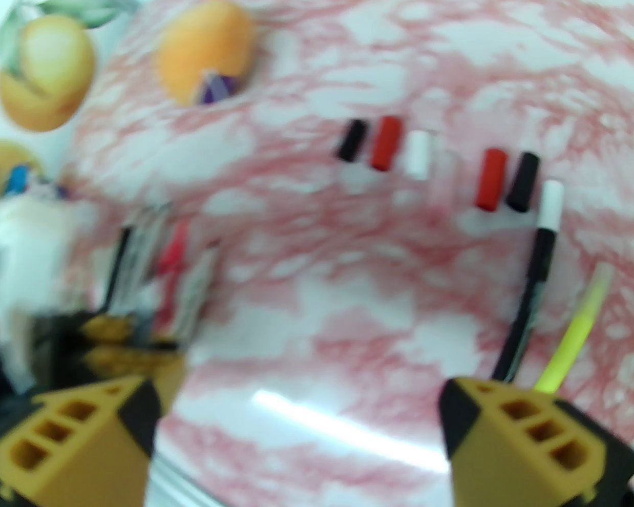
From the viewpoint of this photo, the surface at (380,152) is 21.8 cm away.
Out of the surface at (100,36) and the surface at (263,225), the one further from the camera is the surface at (100,36).
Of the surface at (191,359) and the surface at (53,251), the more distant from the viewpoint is the surface at (191,359).
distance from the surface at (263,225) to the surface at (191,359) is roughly 13.3 cm
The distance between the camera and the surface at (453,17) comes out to 22.3 cm.
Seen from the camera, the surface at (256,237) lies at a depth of 26.4 cm.
